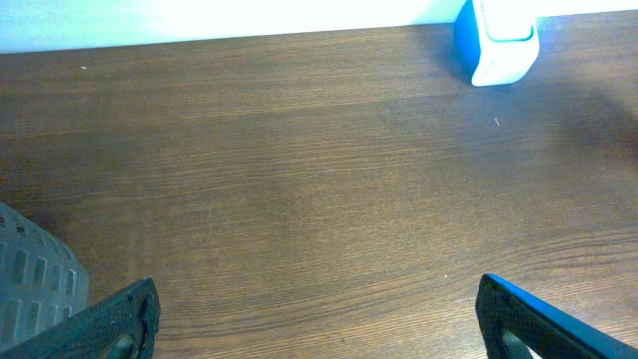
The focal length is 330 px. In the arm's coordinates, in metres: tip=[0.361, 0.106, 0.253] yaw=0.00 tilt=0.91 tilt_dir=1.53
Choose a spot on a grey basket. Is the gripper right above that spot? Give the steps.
Grey basket: pixel (43, 273)
Where the gripper would land: (306, 326)
Error right in the picture ≈ -0.215 m
Error up in the picture ≈ 0.033 m
Picture right, in the arm's axes = (cos(yaw), sin(yaw)) = (cos(0.00), sin(0.00)) = (1.000, 0.000)
Picture up, in the arm's axes = (-sin(yaw), cos(yaw)) = (0.000, 1.000)
Move = error right × picture right + error up × picture up = -0.215 × (1.000, 0.000) + 0.033 × (0.000, 1.000) = (-0.215, 0.033) m
Target = tip + move = (0.361, 0.106) + (-0.215, 0.033) = (0.146, 0.139) m
Distance to move = √((-0.215)² + 0.033²) = 0.218 m
Lined up (within 0.02 m)? 0.218 ≥ 0.02, so no
